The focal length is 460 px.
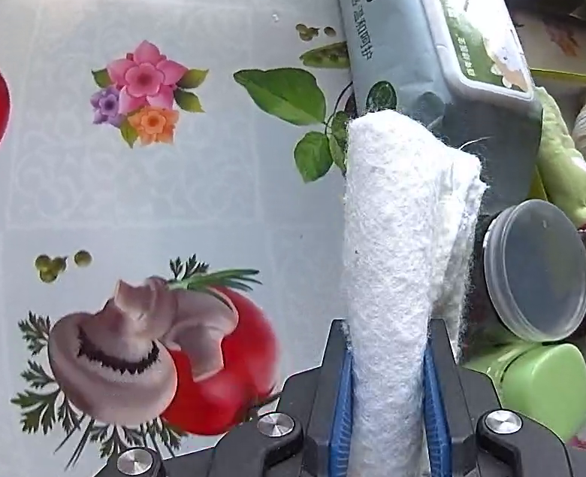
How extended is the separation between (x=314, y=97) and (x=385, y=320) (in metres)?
0.172

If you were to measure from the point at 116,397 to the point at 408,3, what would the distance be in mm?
230

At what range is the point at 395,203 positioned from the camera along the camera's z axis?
106mm

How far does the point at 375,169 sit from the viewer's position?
109 millimetres

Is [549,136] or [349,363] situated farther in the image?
[549,136]

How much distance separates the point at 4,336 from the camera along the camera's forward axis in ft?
0.545

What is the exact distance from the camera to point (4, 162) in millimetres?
181

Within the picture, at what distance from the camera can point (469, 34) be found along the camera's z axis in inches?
8.09

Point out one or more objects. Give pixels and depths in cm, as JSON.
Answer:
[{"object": "rolled white towel", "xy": [396, 253], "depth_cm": 10.4}, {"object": "wipes pack", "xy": [424, 36], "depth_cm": 20.2}, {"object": "tablecloth", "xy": [46, 179], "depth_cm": 18.6}]

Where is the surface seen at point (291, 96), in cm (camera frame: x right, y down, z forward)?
(-0.2, -7.5, 23.9)

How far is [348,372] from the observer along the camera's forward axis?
0.336ft

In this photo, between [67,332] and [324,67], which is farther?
[324,67]

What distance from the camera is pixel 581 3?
385mm

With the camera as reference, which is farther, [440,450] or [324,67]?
[324,67]

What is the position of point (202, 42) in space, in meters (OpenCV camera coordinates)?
(-0.051, -0.102, 0.227)

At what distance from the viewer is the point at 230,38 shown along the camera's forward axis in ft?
0.769

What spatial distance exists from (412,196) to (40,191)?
0.534 ft

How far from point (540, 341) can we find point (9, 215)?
248 mm
